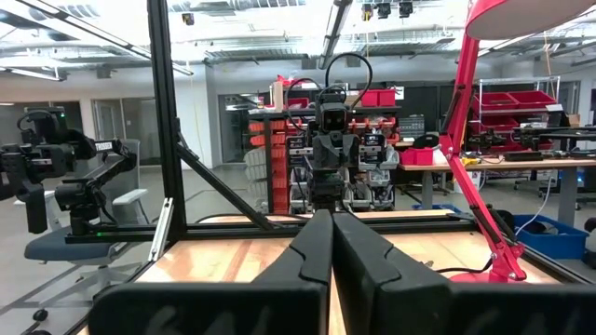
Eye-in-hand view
Prompt: I want to know how far pixel [101, 281] is from the camera. (Unit: m) Leave out the unit.
Response: 1.96

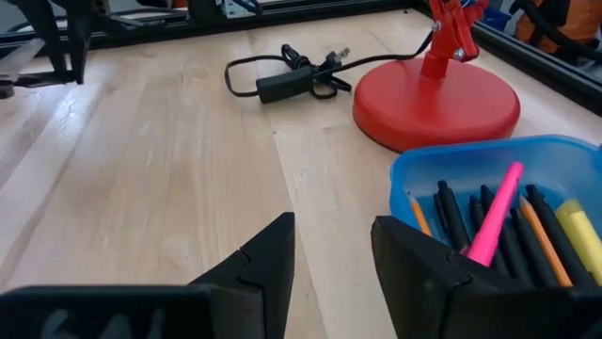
Prompt: I want to know how far pixel [259, 90] is from the camera. (Unit: m) Leave out the unit.
Response: 0.31

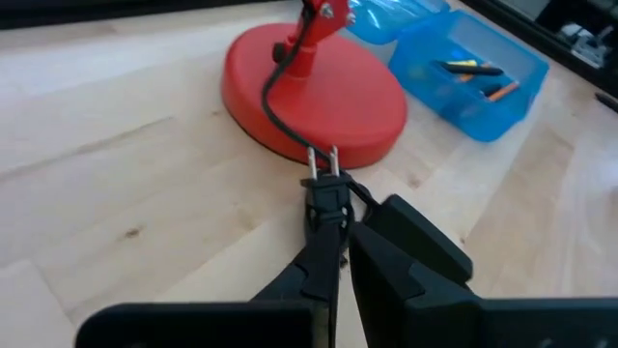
Prompt: I want to know how far pixel [209, 105] is from the camera. (Unit: m) Leave out the unit.
Response: 0.22

